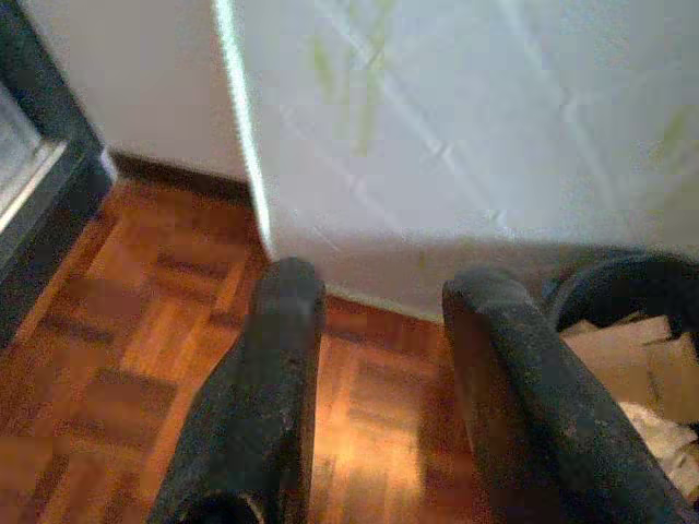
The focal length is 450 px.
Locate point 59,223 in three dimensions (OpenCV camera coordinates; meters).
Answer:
(-0.466, -0.060, 0.712)

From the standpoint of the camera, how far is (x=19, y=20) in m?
0.538

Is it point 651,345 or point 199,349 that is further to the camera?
point 199,349

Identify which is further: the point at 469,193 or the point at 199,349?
the point at 199,349

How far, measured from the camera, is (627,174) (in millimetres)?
373

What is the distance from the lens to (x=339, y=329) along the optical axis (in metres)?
0.691

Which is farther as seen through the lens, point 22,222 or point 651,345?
point 22,222

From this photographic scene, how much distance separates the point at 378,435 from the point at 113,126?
0.634 metres

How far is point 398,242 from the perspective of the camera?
532 mm

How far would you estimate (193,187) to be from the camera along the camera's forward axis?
31.37 inches

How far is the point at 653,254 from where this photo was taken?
1.477 feet

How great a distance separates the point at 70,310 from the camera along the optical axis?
68.5 cm

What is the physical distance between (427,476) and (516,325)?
2.025 feet

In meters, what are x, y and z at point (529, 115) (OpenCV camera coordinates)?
(0.140, -0.114, 0.345)

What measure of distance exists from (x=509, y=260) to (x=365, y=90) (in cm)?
27.1

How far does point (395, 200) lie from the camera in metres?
0.467

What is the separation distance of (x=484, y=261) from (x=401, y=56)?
0.280 meters

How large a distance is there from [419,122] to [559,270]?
263mm

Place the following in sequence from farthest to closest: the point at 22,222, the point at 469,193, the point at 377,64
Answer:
the point at 22,222 → the point at 469,193 → the point at 377,64

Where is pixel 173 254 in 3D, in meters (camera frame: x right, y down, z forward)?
(-0.299, -0.010, 0.751)

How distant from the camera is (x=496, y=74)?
322mm

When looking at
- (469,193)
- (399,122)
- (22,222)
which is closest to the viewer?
(399,122)

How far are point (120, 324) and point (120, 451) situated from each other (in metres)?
0.189
